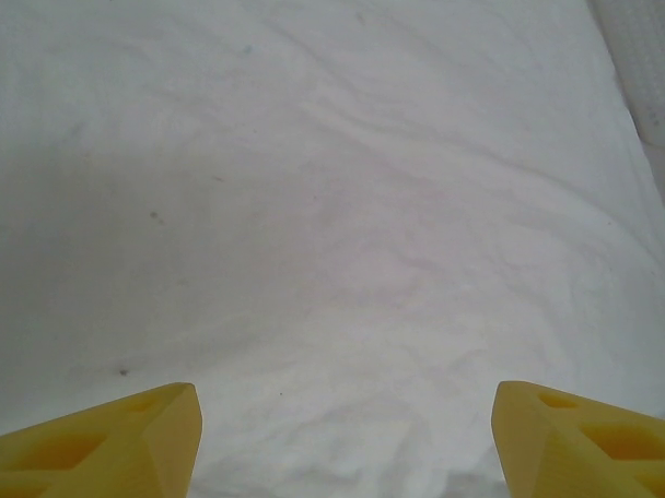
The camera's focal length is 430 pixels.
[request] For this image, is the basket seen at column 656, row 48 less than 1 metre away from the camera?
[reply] Yes
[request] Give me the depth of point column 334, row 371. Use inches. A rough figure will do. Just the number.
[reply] 8
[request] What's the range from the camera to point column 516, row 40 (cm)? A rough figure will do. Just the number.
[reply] 40
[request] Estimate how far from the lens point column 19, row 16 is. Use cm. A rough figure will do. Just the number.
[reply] 18
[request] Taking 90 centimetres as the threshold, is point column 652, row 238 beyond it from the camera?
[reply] No
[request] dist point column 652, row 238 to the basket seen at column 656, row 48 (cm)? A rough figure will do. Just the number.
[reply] 21
